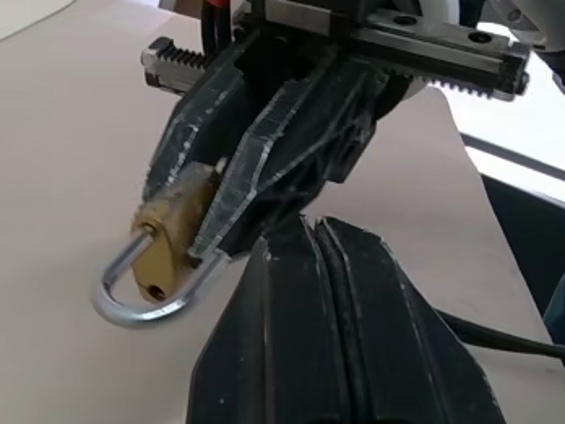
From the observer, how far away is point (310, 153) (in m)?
0.15

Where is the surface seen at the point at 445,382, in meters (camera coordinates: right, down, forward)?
(0.017, 0.017, 0.066)

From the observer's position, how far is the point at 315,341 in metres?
0.07

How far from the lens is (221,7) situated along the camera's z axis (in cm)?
19.8

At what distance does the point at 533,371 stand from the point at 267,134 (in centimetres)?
21.0

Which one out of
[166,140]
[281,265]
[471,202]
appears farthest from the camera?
[471,202]

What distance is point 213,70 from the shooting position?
0.545ft

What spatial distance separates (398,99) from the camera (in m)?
0.19

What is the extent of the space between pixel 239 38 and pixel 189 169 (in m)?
0.06

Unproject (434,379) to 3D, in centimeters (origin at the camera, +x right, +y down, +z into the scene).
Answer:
(1.5, 1.7, 6.5)

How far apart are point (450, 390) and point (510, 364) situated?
0.25 meters

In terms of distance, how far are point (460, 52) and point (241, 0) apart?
7.2 centimetres

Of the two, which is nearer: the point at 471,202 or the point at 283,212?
the point at 283,212

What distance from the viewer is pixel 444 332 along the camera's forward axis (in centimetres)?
7.1

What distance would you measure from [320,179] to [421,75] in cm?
4.0

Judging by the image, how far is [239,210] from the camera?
130mm

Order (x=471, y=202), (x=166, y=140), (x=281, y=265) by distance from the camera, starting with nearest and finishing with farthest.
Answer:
1. (x=281, y=265)
2. (x=166, y=140)
3. (x=471, y=202)

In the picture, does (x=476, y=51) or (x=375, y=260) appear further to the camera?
(x=476, y=51)

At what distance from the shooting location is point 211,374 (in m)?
0.07

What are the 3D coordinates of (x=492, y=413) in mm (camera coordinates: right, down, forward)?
(21, 20, 64)

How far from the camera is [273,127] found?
5.72 inches

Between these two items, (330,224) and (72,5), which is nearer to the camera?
(330,224)

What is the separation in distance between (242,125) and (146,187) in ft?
0.14
